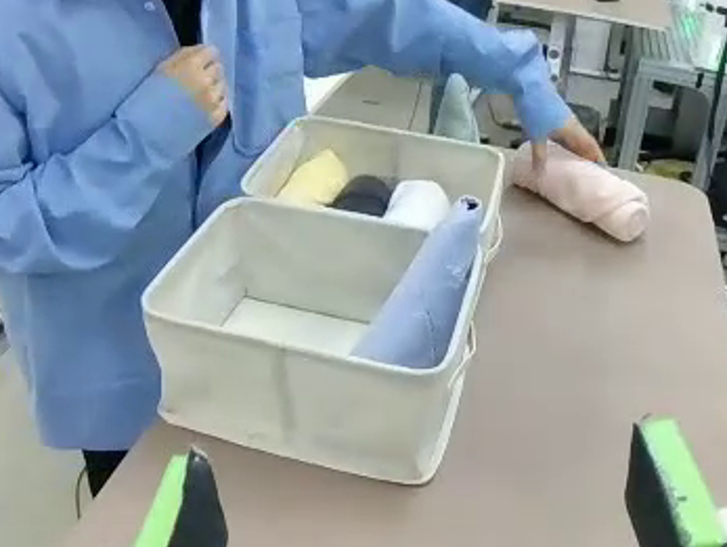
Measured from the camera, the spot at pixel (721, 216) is 2857 mm away.
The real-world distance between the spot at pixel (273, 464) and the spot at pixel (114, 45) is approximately 422 mm.
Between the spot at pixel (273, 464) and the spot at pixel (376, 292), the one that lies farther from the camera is the spot at pixel (376, 292).
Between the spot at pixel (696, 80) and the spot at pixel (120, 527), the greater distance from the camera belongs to the spot at pixel (696, 80).
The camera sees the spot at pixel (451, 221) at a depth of 704 mm.
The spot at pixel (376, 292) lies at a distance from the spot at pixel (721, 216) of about 2498 mm.
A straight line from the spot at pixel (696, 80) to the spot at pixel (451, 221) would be 2179 mm long.
